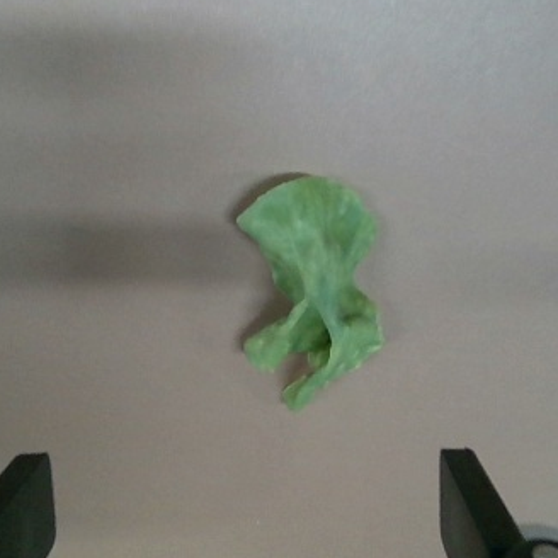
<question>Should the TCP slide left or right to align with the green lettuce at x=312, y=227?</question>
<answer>right</answer>
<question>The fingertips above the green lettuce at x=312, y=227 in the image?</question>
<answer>no</answer>
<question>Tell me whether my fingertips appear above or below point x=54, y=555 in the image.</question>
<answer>above</answer>
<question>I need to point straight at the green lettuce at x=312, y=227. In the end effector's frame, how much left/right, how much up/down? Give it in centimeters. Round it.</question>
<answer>2 centimeters to the right / 4 centimeters up</answer>
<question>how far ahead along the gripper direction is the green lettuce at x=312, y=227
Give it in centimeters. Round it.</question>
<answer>about 16 centimeters</answer>
